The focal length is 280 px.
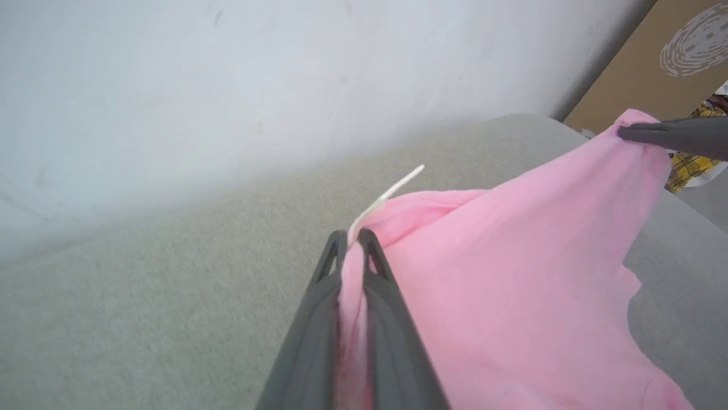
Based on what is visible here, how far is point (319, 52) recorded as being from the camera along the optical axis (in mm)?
348

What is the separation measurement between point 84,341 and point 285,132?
0.308 metres

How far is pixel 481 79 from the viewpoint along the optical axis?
1.927ft

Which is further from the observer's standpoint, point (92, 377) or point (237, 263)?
point (237, 263)

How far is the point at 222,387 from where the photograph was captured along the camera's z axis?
0.161 m

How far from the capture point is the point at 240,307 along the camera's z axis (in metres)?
0.197

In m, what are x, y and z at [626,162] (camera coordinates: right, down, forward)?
(0.205, -0.027, 0.211)

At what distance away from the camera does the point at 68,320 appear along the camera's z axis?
177 mm

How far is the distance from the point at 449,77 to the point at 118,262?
547mm

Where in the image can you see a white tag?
(392, 190)

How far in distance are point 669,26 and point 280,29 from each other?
95.3cm

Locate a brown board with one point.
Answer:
(654,62)

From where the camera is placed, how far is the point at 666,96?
709mm

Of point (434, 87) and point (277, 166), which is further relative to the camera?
point (434, 87)

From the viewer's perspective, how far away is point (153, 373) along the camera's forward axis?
162mm

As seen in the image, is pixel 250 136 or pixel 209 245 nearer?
pixel 209 245

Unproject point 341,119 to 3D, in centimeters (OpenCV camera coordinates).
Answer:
(-3.3, -12.2, 44.8)

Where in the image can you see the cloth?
(512, 285)

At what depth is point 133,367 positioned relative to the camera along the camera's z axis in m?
0.162

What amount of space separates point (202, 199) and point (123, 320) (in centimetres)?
24.5
